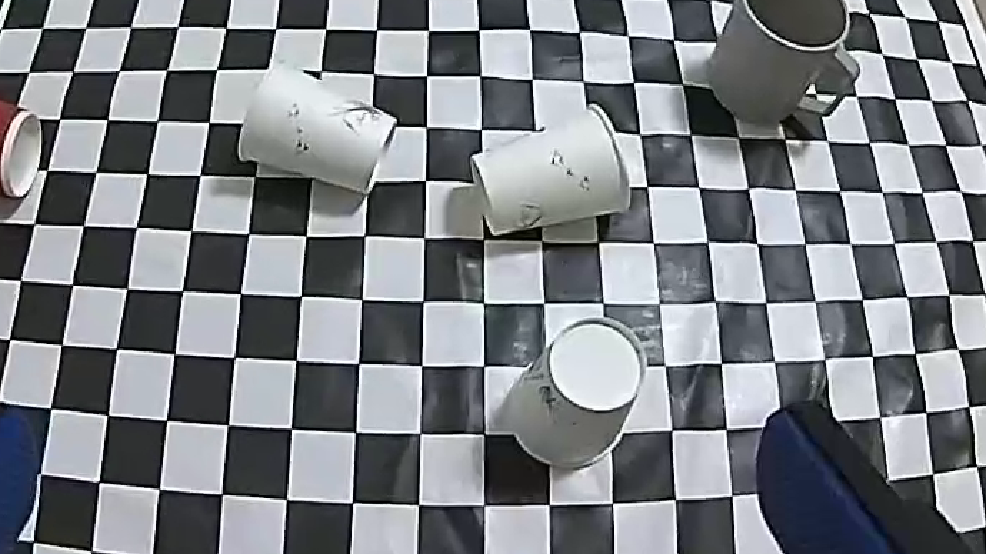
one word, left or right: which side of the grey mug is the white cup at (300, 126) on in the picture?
left
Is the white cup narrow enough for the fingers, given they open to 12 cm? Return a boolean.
true
